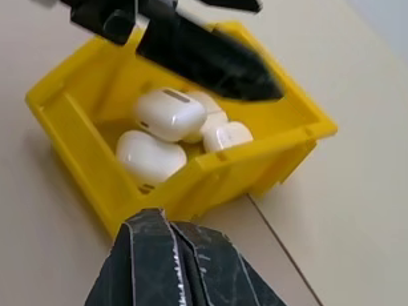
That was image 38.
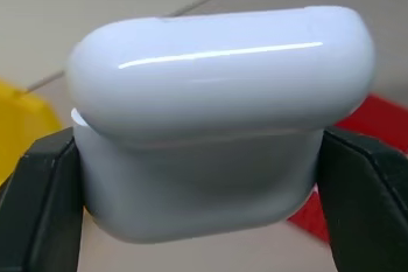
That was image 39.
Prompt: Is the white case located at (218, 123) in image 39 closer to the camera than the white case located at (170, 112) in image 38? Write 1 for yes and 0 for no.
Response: 1

